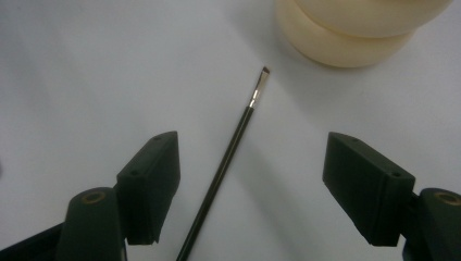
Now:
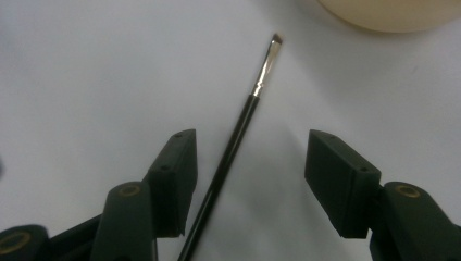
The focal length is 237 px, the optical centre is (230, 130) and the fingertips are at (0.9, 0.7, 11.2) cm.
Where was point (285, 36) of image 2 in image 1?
[271, 68]
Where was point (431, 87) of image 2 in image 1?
[374, 105]
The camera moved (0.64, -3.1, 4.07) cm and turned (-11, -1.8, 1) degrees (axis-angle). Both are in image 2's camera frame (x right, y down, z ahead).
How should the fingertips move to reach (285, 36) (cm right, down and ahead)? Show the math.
Match in image 1: (271, 68)
Lens distortion: small
Corrected for the turn = (271, 68) rotated by (11, 1.8, -1) degrees = (280, 15)
Disparity in y = 15 - 36 = -21 px
Pixels from centre = 15 - 130 = -115 px
Depth = (focal length × move down - pixels from centre × move ahead) / disparity = (237 × (-3.1) - (-115) × 4.07) / (-21) = (-734.7 - (-468.05)) / (-21) = -266.65 / (-21) = 12.7 cm
Right of the camera = (x - centre x) × depth / focal length = (285 - 230) × 12.7 / 237 = 2.9 cm
Down from the camera = (y - centre y) × depth / focal length = (36 - 130) × 12.7 / 237 = -5.0 cm
Offset = (right, down, depth) - fingertips = (2.9, -5.0, 12.7) - (0.9, 0.7, 11.2) = (2.0, -5.7, 1.5) cm
Would the fingertips close on that exact spot? no
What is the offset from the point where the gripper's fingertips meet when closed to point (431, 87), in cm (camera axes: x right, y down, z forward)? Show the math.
Match in image 1: (374, 105)
Lens distortion: small
Corrected for the turn = (374, 105) rotated by (11, 1.8, -1) degrees = (390, 54)
Disparity in x = 390 - 431 = -41 px
Pixels from centre = 390 - 230 = 160 px
Depth = (focal length × move right - pixels from centre × move ahead) / disparity = (237 × 0.64 - 160 × 4.07) / (-41) = (151.68 - 651.2) / (-41) = -499.52 / (-41) = 12.2 cm
Right of the camera ≈ 10.5 cm
Down from the camera ≈ -2.2 cm
Offset = (right, down, depth) - fingertips = (10.5, -2.2, 12.2) - (0.9, 0.7, 11.2) = (9.6, -2.9, 1.0) cm
Would the fingertips close on that exact spot? no
